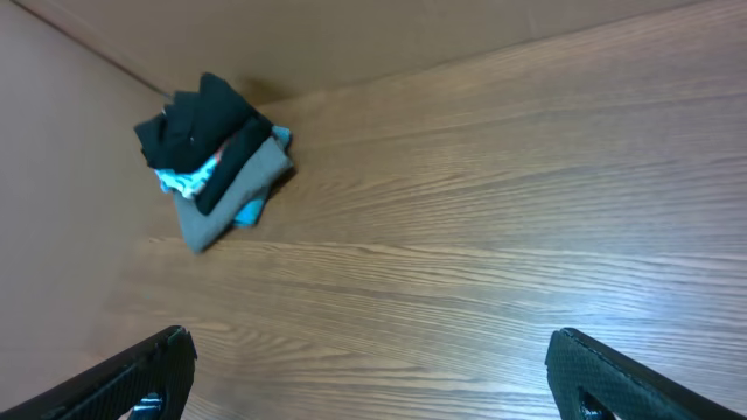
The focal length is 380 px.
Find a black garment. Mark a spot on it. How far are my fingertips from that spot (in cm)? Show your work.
Where the fingertips would meet: at (369, 347), depth ~ 9.5 cm
Black garment: at (255, 132), depth ~ 74.4 cm
Ahead = object depth - fingertip depth = 74.4 - 9.5 = 64.9 cm
Right of the fingertips ~ -22.6 cm
Down from the fingertips ~ -18.4 cm
Straight-line distance = sqrt(ahead**2 + right**2 + down**2) = sqrt(64.9**2 + (-22.6)**2 + (-18.4)**2) = 71.1 cm
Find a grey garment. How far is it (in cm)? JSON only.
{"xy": [269, 162], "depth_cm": 74.5}
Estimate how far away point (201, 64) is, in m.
0.869
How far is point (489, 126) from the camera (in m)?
0.601
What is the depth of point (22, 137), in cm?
78.5
